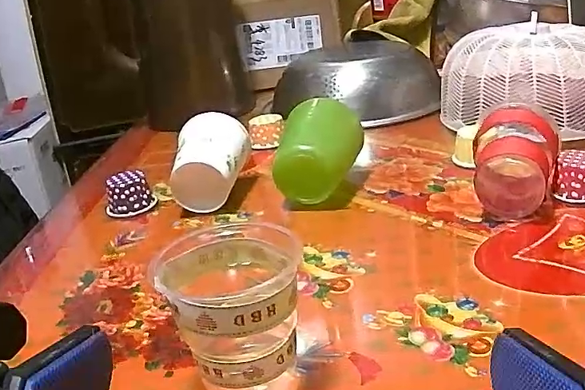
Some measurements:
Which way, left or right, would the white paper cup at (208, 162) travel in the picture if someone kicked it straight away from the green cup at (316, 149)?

left

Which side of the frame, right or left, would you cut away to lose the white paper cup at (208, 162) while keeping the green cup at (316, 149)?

left

